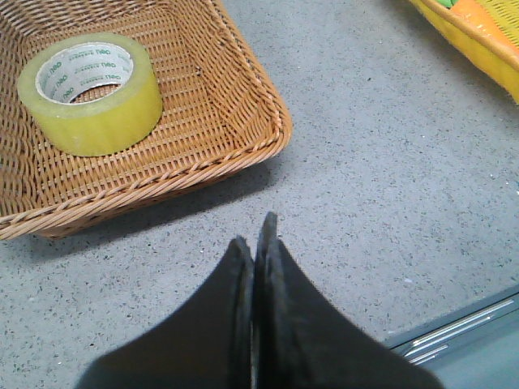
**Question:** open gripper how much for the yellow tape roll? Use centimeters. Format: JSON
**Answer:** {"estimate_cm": 10.1}

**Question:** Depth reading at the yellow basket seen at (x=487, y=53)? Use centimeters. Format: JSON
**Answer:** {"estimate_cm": 37.8}

